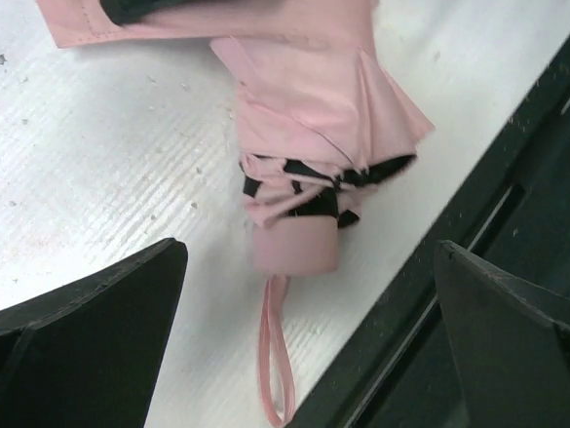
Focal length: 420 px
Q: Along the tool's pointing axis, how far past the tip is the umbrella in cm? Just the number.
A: 4.5
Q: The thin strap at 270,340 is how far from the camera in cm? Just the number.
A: 21.8
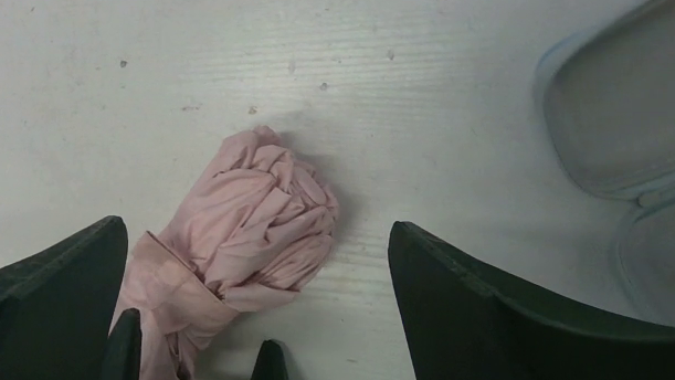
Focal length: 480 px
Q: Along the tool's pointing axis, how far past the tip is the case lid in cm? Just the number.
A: 8.1
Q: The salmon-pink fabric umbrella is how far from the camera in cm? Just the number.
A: 21.2
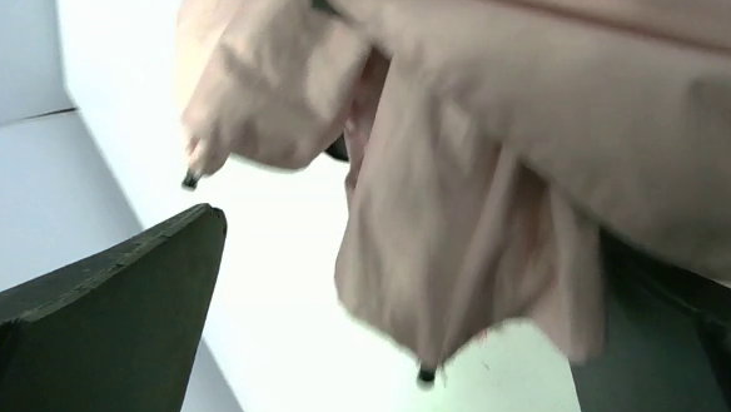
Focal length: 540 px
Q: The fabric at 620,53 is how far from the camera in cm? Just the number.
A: 8.3
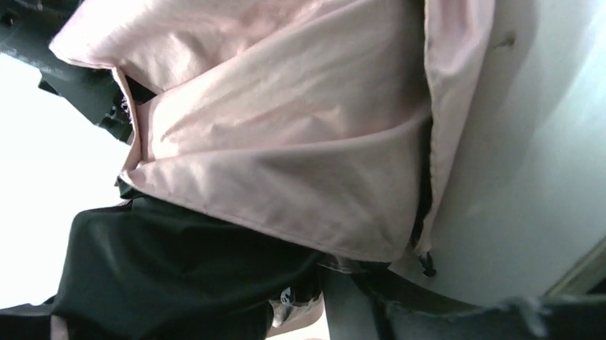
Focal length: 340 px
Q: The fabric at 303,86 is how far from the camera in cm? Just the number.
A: 8.2
